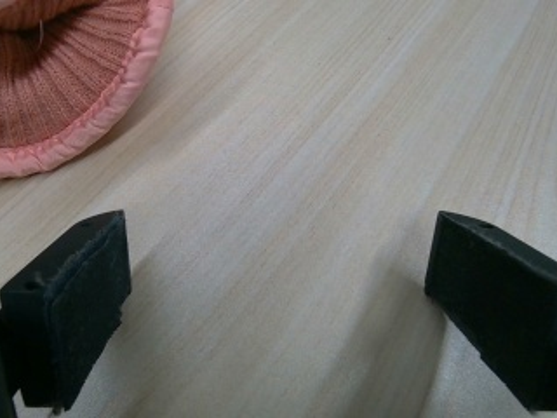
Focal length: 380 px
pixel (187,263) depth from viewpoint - 0.105 metres
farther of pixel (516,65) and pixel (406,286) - pixel (516,65)
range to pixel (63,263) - 0.062 metres
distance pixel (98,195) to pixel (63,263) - 0.055 metres
